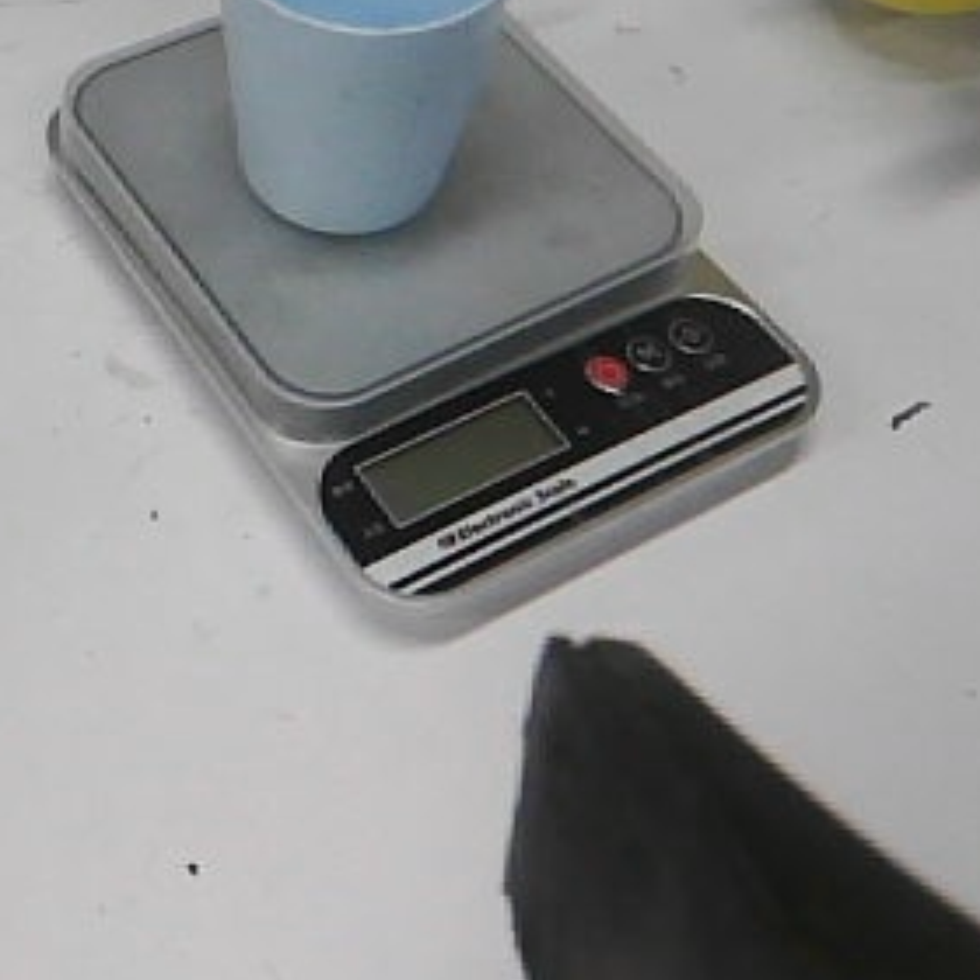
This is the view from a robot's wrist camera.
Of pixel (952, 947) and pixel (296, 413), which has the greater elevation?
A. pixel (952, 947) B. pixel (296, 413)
A.
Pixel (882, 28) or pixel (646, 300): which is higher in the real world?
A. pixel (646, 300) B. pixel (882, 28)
A.
